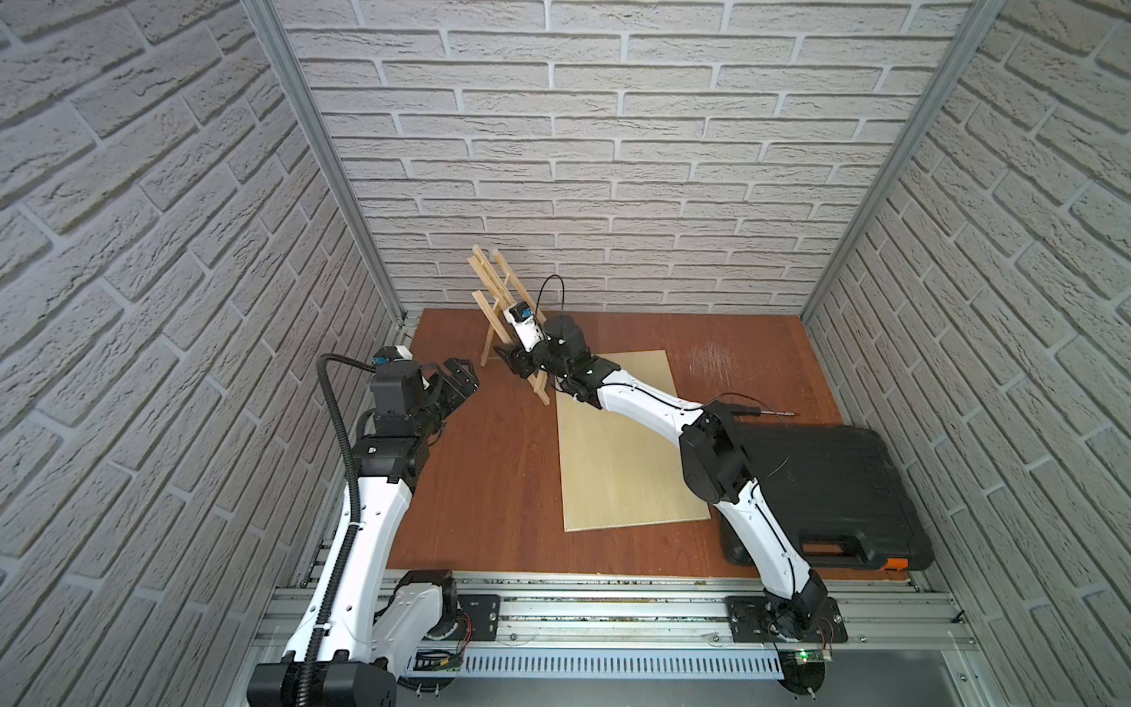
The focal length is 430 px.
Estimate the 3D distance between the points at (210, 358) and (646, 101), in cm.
86.1
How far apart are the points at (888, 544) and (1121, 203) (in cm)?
59.3
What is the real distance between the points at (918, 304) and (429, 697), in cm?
114.4
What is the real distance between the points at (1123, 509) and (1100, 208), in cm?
38.1
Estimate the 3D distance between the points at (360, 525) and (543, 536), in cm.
45.8
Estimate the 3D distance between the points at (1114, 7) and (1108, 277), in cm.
33.7
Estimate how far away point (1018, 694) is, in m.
0.666
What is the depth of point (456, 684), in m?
0.705
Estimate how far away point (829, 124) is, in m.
0.861
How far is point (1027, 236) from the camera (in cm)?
64.1
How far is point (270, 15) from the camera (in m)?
0.711
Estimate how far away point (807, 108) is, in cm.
84.0
